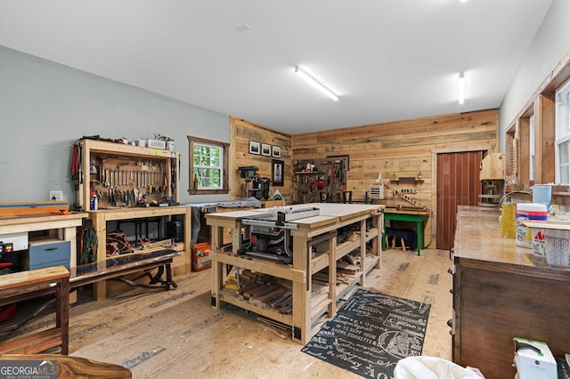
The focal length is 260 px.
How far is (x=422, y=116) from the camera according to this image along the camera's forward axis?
545cm

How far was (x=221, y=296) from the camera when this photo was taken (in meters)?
2.73

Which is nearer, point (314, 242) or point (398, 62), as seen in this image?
point (314, 242)

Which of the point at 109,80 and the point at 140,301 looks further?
the point at 109,80

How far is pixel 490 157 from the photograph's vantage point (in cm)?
407

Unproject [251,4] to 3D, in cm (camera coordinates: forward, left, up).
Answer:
(214, 28, 153)

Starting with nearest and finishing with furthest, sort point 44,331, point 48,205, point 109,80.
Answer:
point 44,331 → point 48,205 → point 109,80

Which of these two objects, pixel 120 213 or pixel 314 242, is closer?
pixel 314 242

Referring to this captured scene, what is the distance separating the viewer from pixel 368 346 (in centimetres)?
212

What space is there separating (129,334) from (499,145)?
628 cm

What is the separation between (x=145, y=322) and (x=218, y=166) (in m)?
3.34

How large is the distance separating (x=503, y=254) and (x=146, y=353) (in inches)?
98.3

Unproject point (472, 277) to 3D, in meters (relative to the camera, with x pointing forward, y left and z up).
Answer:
(1.23, -0.89, -0.42)

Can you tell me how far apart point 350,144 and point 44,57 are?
221 inches

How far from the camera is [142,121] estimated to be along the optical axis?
3.99m

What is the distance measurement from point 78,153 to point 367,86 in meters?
3.98

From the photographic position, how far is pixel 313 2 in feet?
6.97

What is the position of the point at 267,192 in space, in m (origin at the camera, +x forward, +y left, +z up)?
(5.93, 0.40, -0.07)

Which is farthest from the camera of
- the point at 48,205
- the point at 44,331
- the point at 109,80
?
the point at 109,80

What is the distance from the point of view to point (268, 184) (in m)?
5.86

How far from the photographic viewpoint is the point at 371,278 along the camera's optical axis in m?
3.72

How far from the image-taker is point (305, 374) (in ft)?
5.97

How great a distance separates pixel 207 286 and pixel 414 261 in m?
3.52
